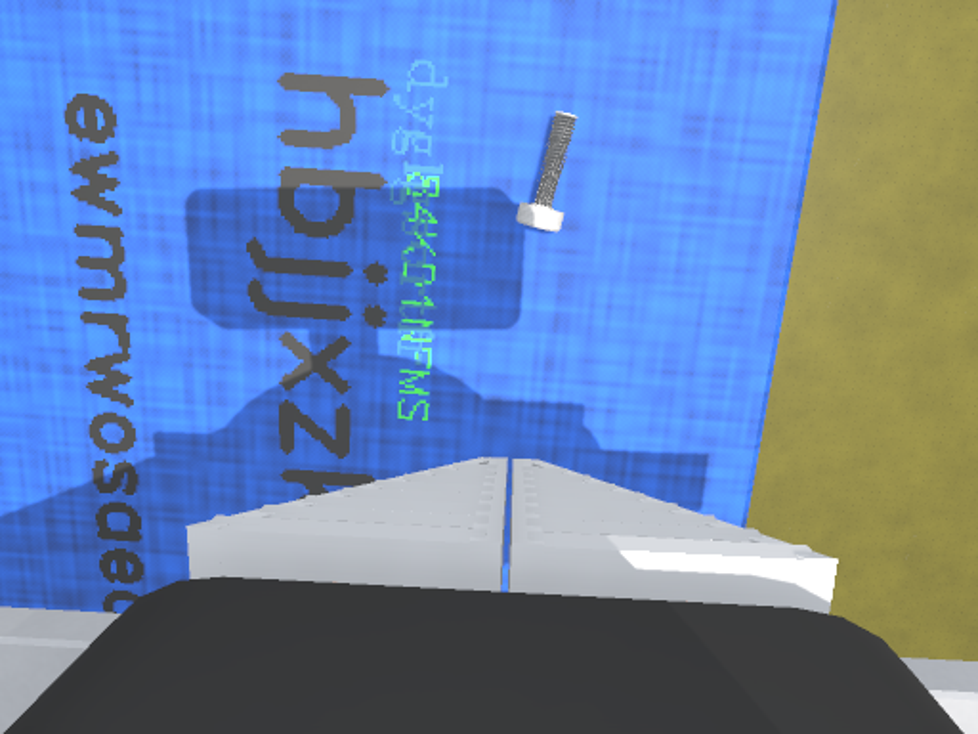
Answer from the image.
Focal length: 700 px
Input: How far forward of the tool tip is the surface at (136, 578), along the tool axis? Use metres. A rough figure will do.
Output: 0.03 m.
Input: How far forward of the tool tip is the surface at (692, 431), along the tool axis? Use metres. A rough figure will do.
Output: 0.03 m.
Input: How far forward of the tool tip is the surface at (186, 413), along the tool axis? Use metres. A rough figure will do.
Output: 0.03 m.
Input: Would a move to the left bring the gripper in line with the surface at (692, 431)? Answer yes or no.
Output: No.
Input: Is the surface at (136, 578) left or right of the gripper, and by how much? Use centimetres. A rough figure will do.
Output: 9 cm left.
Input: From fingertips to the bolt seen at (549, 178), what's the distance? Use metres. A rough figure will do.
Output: 0.06 m.
